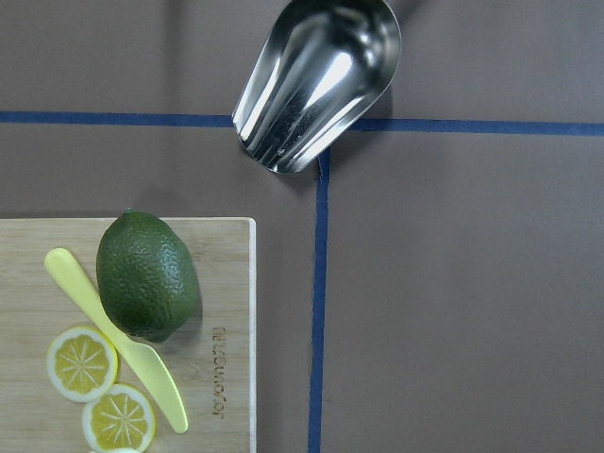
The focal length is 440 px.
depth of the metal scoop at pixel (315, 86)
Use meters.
0.337 m
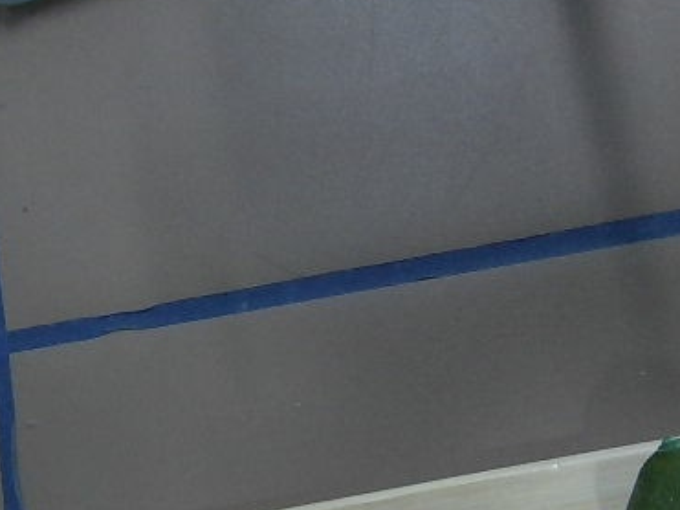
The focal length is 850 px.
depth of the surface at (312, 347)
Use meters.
0.351 m
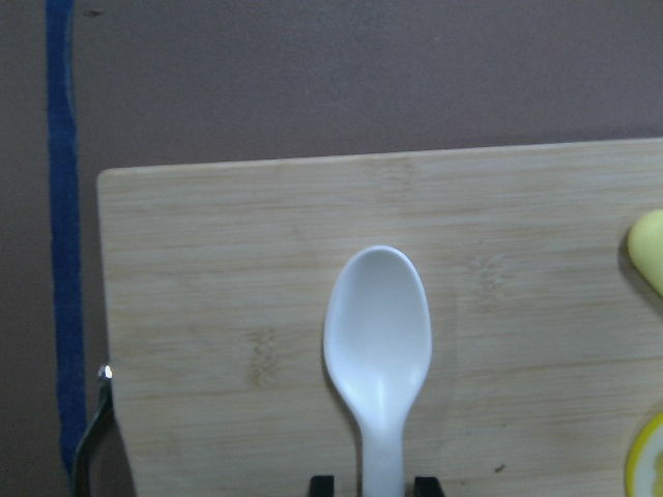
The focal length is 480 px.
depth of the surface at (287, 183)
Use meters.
0.152 m
